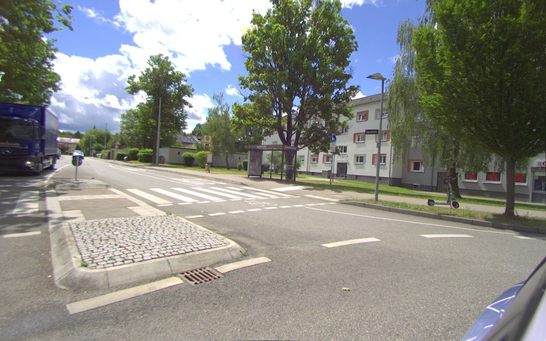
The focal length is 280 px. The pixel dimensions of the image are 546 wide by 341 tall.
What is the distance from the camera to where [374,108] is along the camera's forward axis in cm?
3569

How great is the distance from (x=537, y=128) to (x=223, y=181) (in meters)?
15.0

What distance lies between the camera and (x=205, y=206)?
8.93m

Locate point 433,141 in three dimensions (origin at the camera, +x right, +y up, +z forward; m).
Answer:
(11.38, 1.72, 19.59)

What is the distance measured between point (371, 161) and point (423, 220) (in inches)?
1124

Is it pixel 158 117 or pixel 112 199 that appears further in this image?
pixel 158 117

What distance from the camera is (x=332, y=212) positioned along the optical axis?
8.95 meters

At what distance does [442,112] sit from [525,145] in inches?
102

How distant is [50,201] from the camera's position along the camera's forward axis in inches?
330

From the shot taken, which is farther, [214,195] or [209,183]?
[209,183]

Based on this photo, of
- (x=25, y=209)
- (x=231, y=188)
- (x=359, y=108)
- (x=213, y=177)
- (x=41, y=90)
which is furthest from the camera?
(x=359, y=108)

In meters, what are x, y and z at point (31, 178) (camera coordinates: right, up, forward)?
(-12.15, -0.53, 14.43)

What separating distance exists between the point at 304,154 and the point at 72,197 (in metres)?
41.1

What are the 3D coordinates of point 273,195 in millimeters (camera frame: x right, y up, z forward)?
(176, -1201, 12664)

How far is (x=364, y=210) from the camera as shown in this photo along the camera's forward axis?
9.79 meters

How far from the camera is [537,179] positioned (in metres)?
23.3

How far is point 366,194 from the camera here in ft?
46.5

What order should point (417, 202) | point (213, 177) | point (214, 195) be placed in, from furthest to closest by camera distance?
point (213, 177), point (417, 202), point (214, 195)

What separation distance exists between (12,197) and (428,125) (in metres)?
22.6

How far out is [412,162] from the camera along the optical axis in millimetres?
32929

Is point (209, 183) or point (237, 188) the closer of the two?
point (237, 188)

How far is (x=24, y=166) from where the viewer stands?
15.3 m

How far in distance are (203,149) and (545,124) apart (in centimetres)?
3689
